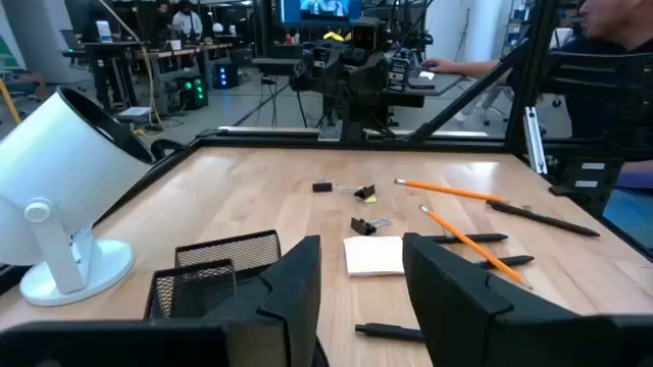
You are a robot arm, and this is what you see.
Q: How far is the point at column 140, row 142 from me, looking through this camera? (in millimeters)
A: 384mm.
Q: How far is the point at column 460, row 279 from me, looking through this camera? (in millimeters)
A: 71mm.
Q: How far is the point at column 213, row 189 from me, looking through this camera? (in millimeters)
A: 581mm.
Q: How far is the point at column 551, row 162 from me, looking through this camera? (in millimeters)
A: 741mm.
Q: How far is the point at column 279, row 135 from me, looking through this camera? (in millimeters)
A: 824mm.
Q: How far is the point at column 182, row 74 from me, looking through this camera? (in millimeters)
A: 4232mm.
